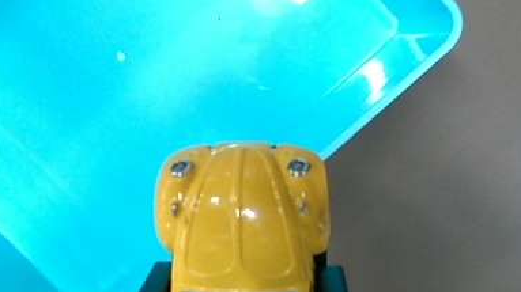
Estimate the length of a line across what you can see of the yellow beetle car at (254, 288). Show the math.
Physical size: about 3.6 cm
Opposite edges: (172, 288), (312, 288)
Size in pixels = 312 - 172 = 140 px
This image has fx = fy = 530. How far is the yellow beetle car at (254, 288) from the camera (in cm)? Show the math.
Distance from the camera = focal length * physical size / size in pixels = 530 * 3.6 / 140 = 13.6 cm
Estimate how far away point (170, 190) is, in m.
0.144
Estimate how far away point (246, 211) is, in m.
0.136
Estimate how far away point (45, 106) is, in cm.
35.8
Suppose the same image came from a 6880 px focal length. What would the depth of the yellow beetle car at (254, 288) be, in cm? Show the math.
Distance from the camera = focal length * physical size / size in pixels = 6880 * 3.6 / 140 = 176.9 cm
